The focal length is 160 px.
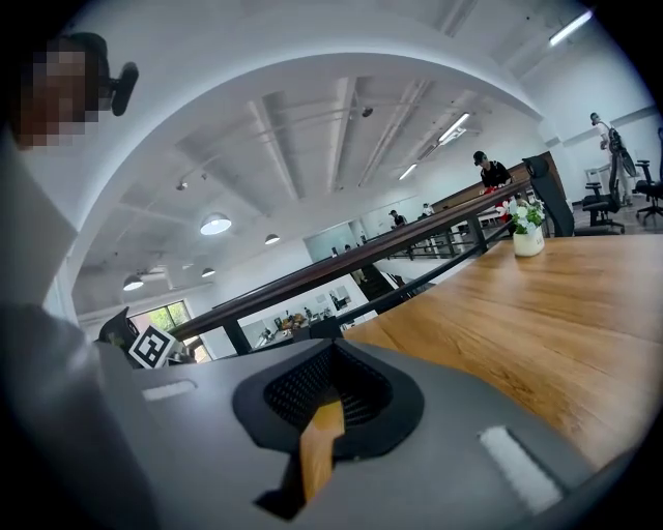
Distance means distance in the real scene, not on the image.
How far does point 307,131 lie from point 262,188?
2.157m

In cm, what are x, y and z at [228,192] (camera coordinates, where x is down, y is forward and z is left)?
(-179.8, 340.9, 273.5)

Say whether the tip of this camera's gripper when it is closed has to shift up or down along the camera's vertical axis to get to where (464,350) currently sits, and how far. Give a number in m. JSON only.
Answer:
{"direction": "down", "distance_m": 0.129}

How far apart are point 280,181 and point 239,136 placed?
81.50 inches

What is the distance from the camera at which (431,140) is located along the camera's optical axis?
3.797 meters

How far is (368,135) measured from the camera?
3.468 meters

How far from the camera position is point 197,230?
12.866 ft

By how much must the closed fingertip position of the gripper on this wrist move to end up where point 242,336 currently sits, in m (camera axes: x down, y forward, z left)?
(0.268, 0.466, 0.380)

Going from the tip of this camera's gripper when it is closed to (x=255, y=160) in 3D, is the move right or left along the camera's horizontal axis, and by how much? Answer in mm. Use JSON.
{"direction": "left", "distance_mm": 1839}

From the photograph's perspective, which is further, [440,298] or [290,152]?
[290,152]

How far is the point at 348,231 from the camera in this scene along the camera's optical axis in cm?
605.1

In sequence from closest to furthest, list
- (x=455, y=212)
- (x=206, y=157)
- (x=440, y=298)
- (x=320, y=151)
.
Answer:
(x=440, y=298)
(x=455, y=212)
(x=206, y=157)
(x=320, y=151)

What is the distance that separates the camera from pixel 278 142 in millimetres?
2855

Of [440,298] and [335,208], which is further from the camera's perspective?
[335,208]

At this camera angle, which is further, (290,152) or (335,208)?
(335,208)

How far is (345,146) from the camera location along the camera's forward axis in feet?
12.276

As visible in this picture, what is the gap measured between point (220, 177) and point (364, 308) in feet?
13.337

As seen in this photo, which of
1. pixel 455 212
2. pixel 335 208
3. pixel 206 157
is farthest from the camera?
pixel 335 208

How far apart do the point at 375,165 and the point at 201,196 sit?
528.2 centimetres

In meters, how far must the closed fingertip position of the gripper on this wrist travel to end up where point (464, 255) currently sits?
0.935

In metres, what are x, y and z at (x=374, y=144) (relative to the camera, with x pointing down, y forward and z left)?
(-3.470, 3.933, -1.190)

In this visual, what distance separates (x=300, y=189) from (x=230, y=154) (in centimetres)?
291.0

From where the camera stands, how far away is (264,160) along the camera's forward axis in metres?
3.222

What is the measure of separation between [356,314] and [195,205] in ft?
15.166

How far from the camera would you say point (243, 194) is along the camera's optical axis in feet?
12.910

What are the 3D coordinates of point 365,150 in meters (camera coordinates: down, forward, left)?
(-3.377, 4.143, -0.940)

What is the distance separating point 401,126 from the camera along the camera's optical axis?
3.201m
